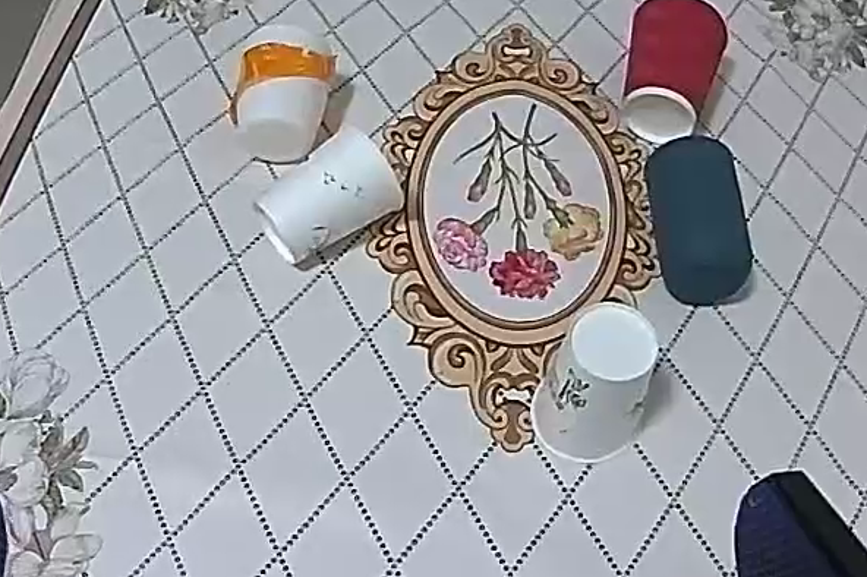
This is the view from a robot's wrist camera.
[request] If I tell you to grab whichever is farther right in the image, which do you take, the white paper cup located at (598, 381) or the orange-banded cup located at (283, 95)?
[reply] the white paper cup
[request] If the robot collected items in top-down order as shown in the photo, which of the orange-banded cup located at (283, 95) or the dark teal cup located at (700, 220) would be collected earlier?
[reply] the orange-banded cup
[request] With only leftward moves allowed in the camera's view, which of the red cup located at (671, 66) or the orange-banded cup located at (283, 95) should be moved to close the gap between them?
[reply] the red cup
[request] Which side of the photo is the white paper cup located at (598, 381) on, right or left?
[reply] right
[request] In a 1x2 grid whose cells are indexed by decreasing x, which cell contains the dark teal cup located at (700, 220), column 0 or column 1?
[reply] column 0
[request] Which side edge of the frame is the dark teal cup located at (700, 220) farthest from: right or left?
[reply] left
